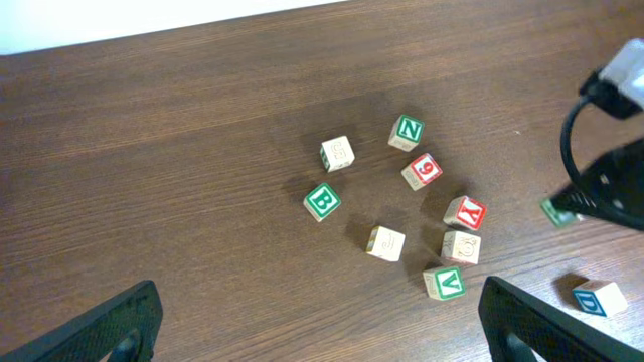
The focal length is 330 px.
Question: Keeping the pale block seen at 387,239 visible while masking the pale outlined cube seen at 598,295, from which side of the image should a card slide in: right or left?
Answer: right

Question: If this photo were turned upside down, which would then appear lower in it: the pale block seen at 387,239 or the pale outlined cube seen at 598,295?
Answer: the pale block

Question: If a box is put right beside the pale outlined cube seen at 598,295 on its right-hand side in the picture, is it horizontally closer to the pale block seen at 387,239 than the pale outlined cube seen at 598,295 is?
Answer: no

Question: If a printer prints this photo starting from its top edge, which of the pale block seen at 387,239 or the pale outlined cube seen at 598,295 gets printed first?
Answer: the pale block

